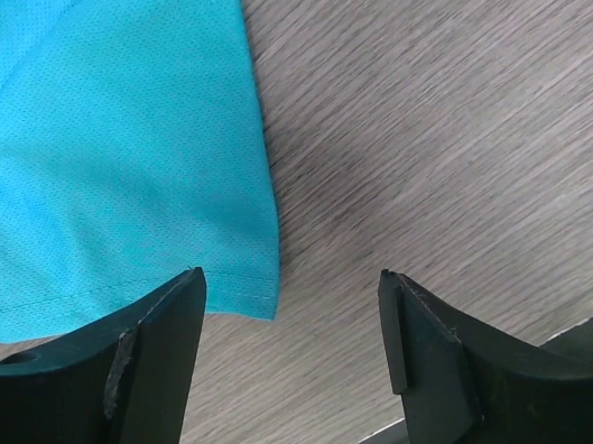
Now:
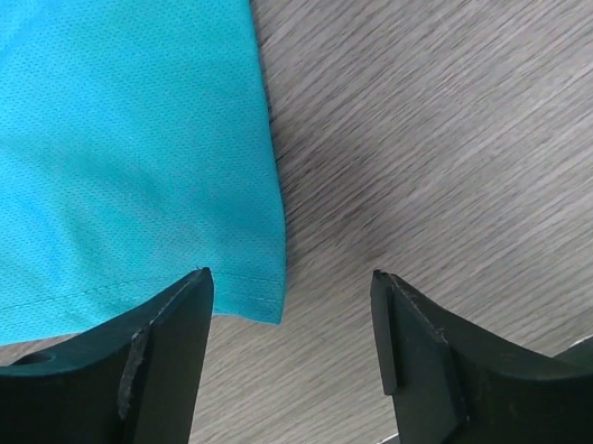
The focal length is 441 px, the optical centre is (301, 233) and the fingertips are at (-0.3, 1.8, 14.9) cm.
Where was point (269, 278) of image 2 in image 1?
[264, 277]
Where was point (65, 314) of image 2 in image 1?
[71, 313]
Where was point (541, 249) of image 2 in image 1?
[519, 248]
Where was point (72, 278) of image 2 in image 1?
[78, 278]
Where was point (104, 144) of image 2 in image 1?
[109, 152]
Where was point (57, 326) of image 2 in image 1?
[64, 324]
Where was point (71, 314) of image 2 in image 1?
[77, 313]
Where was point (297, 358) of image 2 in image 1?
[291, 354]
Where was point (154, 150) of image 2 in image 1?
[155, 158]
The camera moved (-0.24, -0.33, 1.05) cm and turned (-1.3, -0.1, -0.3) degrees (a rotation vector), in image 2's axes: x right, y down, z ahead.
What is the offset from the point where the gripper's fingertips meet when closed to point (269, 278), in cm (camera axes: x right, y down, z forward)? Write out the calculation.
Same point in image 1: (264, 277)
Lens distortion: small
Corrected for the turn = (264, 277) rotated by (1.3, 0.1, 0.3) degrees = (265, 267)
Disparity in y = 267 - 278 = -11 px
Pixels from centre = 267 - 233 = 34 px
Depth = (focal length * move down - pixels from centre * move ahead) / disparity = (441 * (-0.33) - 34 * 1.05) / (-11) = (-145.53 - 35.7) / (-11) = -181.23 / (-11) = 16.5 cm
Right of the camera = (x - centre x) * depth / focal length = (269 - 301) * 16.5 / 441 = -1.2 cm
Down from the camera = (y - centre y) * depth / focal length = (278 - 233) * 16.5 / 441 = 1.7 cm
Offset = (right, down, depth) - fingertips = (-1.2, 1.7, 16.5) - (-0.3, 1.8, 14.9) = (-0.9, -0.1, 1.6) cm
If I closed now, would that point be between the fingertips? maybe
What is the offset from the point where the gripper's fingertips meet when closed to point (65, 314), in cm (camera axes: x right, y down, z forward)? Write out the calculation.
Same point in image 1: (71, 313)
Lens distortion: small
Corrected for the turn = (71, 313) rotated by (1.3, 0.1, 0.3) degrees = (72, 301)
Disparity in y = 301 - 314 = -13 px
Pixels from centre = 301 - 233 = 68 px
Depth = (focal length * move down - pixels from centre * move ahead) / disparity = (441 * (-0.33) - 68 * 1.05) / (-13) = (-145.53 - 71.4) / (-13) = -216.93 / (-13) = 16.7 cm
Right of the camera = (x - centre x) * depth / focal length = (65 - 301) * 16.7 / 441 = -8.9 cm
Down from the camera = (y - centre y) * depth / focal length = (314 - 233) * 16.7 / 441 = 3.1 cm
Offset = (right, down, depth) - fingertips = (-8.9, 3.1, 16.7) - (-0.3, 1.8, 14.9) = (-8.6, 1.3, 1.8) cm
If I closed now, would that point be between the fingertips? no
